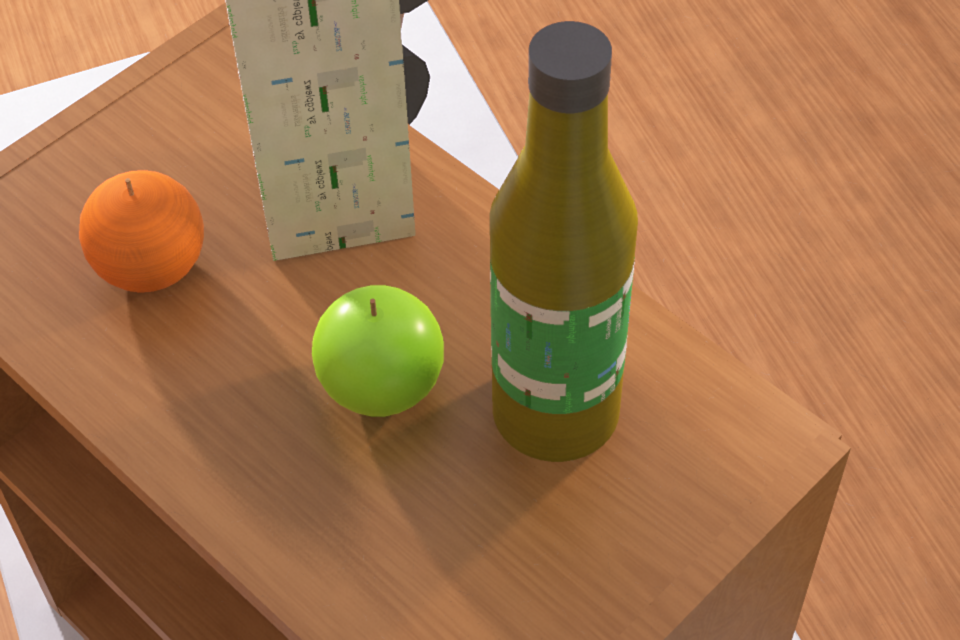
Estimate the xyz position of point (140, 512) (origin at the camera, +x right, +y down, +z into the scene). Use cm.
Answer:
(-19.9, 11.3, 97.6)

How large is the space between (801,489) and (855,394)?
56.88 inches

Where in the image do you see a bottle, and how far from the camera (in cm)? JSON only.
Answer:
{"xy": [562, 258], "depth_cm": 64.9}

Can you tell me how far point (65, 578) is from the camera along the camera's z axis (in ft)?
3.756

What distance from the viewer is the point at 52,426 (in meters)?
1.013

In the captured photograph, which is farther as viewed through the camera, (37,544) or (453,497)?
(37,544)

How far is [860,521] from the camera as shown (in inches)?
80.46

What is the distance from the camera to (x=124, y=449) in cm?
77.1

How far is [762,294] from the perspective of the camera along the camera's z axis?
225.6 centimetres

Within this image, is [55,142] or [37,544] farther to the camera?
[37,544]

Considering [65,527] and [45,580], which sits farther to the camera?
[45,580]

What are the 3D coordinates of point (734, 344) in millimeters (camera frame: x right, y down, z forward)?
(338, 33, 2207)

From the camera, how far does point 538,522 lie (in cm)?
74.5

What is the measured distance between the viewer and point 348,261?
83.6cm

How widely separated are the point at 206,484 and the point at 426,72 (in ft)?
1.966

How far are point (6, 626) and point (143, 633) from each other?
906 millimetres

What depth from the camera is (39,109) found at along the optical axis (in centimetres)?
146.6

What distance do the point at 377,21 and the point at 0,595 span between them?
1458 mm
